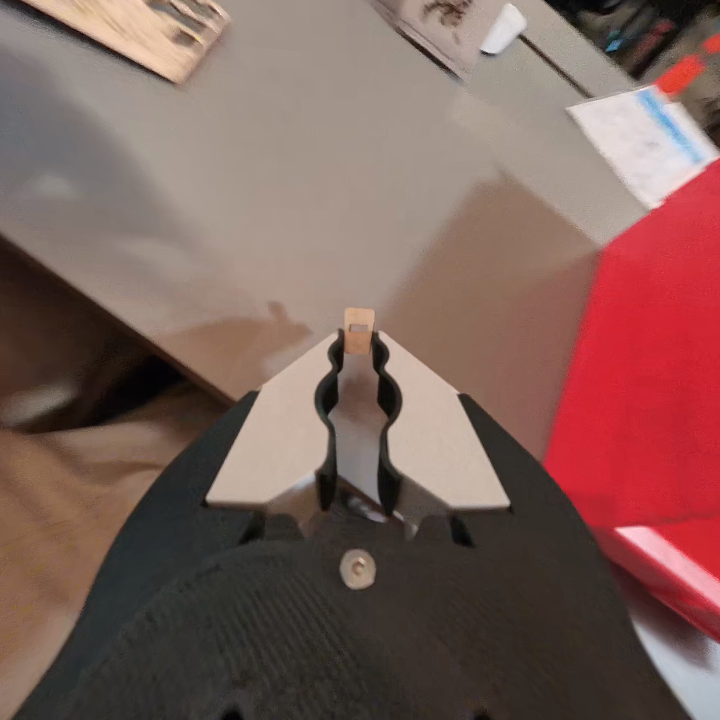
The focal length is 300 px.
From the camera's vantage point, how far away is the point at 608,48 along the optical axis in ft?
8.776

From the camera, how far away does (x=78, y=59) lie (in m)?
0.182

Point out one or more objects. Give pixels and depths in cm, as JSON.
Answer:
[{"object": "grey worktop", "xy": [272, 163], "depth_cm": 20.4}]

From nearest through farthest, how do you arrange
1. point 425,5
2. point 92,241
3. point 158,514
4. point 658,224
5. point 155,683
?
point 155,683, point 158,514, point 92,241, point 658,224, point 425,5

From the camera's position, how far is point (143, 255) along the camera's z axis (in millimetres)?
157

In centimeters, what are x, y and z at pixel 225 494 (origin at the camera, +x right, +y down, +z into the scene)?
(-2.9, 2.9, 6.5)

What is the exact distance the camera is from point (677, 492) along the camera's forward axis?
0.388ft

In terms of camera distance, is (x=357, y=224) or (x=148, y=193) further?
(x=357, y=224)

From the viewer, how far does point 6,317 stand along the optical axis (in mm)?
216

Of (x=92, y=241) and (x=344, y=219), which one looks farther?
(x=344, y=219)

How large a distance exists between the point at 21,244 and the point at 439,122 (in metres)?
0.319

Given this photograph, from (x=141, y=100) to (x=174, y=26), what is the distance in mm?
74

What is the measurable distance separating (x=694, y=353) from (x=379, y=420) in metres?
0.157

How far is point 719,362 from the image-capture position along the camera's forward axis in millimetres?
133

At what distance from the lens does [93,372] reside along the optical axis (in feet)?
0.884

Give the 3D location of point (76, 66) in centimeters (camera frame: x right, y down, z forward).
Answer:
(-16.9, -17.5, 18.0)

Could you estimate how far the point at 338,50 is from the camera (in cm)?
26.8

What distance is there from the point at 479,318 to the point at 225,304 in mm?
168
